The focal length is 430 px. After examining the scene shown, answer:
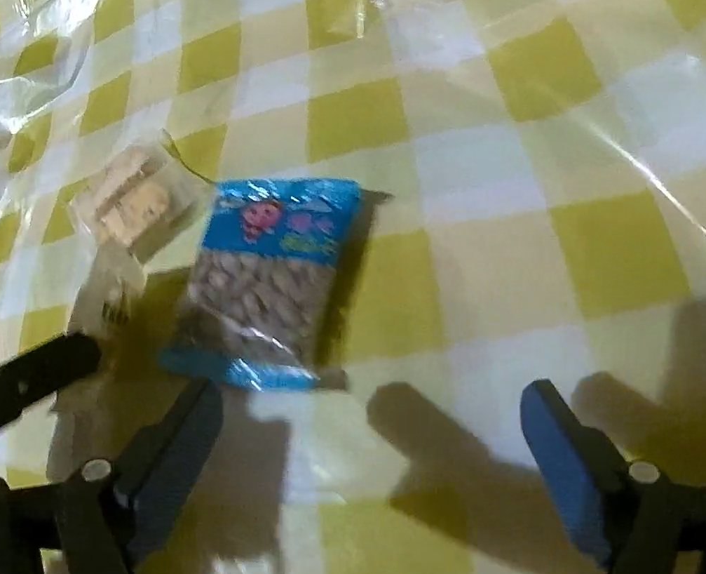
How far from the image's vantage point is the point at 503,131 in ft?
0.661

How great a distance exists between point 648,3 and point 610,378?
17.4cm

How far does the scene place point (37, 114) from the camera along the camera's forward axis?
339 mm

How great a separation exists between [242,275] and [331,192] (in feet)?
0.178

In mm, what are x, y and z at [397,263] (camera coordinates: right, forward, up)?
(19, 187, 10)

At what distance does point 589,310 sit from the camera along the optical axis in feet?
0.508

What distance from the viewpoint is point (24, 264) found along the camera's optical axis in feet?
0.890

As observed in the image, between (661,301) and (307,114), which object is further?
(307,114)

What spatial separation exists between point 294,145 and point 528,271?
0.146m

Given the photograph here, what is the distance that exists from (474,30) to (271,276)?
0.192 metres

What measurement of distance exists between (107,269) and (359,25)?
0.228 m

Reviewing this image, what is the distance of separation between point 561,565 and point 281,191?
0.654ft

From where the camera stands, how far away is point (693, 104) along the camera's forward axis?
13.4 centimetres

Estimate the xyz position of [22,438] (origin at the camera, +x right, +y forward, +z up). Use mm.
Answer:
(-214, 204, -100)

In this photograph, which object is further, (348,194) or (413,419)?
(348,194)

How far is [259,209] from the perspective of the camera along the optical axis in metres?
0.195

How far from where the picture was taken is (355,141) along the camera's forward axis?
224mm

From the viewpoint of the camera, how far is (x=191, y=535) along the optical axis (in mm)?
157

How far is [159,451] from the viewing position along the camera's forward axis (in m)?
0.081

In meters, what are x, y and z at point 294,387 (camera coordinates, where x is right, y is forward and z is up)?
(-0.024, 0.171, -0.041)

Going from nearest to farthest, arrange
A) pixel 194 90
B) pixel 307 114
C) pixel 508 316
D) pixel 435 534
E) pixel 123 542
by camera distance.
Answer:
pixel 123 542 < pixel 435 534 < pixel 508 316 < pixel 307 114 < pixel 194 90

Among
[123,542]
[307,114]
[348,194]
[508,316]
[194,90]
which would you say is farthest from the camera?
[194,90]
